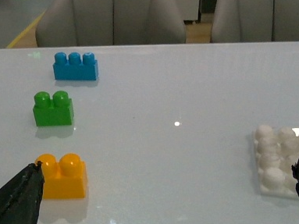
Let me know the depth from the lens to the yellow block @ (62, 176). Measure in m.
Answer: Its depth is about 0.394 m.
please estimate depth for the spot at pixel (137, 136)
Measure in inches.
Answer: 20.9 in.
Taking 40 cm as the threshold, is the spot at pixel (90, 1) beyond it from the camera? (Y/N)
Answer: Y.
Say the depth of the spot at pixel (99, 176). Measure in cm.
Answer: Its depth is about 45.0 cm.
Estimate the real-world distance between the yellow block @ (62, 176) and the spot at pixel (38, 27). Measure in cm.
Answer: ~74.2 cm
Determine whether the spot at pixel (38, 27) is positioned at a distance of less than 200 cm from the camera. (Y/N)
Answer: Y.
